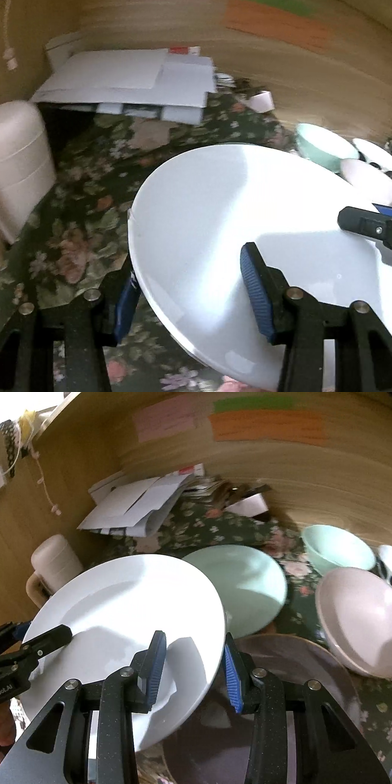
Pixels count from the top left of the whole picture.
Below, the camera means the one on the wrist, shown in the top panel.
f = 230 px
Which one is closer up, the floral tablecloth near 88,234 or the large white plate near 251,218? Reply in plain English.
The large white plate is in front.
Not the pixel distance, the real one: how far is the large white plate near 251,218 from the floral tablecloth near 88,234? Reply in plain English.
That's roughly 17.5 centimeters.
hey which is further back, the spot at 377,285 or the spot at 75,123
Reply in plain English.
The more distant is the spot at 75,123.
